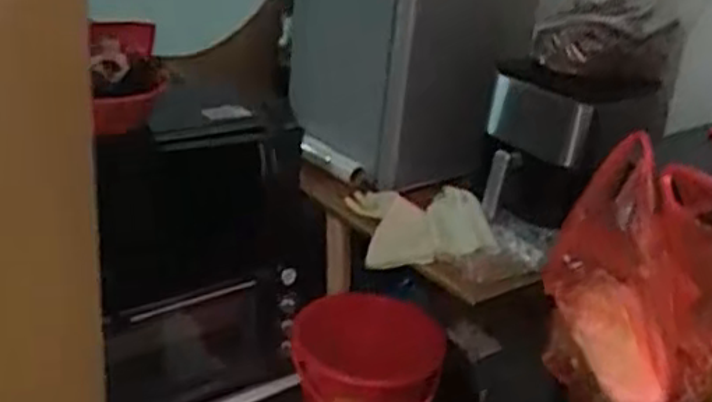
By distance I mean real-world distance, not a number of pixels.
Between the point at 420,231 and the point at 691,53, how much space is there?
0.574 m

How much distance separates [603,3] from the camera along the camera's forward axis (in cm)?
145.8

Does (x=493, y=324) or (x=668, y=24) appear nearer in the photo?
(x=668, y=24)

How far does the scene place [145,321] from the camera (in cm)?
158.6

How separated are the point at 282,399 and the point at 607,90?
0.898 meters

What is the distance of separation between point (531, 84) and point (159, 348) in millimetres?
860

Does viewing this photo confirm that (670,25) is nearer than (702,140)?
No

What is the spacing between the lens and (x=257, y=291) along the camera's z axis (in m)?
1.698

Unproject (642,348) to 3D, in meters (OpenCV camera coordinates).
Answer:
(0.320, 0.164, 0.964)

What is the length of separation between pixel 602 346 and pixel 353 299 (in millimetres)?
806

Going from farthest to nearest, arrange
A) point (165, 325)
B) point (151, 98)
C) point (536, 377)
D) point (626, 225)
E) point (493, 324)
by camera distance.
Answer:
point (493, 324) > point (165, 325) > point (151, 98) > point (536, 377) > point (626, 225)

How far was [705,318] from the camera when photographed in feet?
3.414

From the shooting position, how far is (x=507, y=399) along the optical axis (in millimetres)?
1147

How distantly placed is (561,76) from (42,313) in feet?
4.175

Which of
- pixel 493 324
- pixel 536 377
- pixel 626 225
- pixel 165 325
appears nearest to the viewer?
pixel 626 225

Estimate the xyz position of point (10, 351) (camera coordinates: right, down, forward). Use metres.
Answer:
(-0.819, 0.355, 2.012)

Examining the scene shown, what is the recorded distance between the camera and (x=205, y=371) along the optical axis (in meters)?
1.692

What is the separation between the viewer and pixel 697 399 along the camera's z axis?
1026 mm

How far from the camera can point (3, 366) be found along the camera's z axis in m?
2.027

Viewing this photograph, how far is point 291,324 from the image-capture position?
1738 millimetres

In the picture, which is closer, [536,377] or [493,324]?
[536,377]

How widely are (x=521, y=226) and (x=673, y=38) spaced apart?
0.423 meters

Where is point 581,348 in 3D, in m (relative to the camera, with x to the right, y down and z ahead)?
(0.250, 0.164, 0.958)
